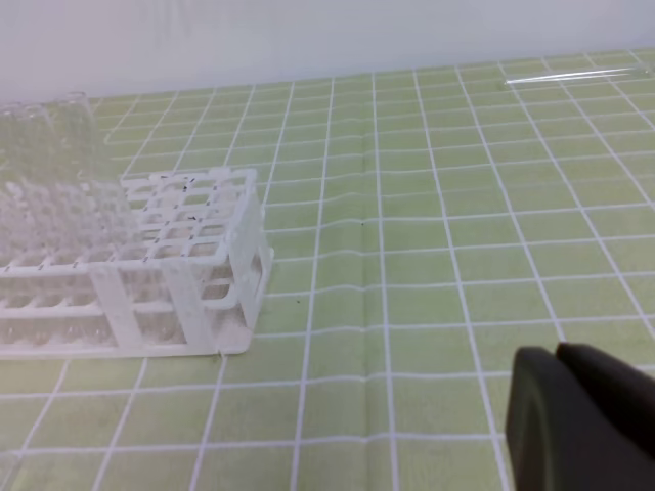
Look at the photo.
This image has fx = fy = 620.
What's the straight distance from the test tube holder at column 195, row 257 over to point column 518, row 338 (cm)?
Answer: Approx. 18 centimeters
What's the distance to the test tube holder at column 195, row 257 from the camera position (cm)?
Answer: Approx. 32 centimeters
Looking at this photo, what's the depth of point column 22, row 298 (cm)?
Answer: Approx. 34 centimeters
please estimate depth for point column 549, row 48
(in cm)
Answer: Approx. 69 centimeters
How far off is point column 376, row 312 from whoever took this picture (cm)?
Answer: Approx. 37 centimeters
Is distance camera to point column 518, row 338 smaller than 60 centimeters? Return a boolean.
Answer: True
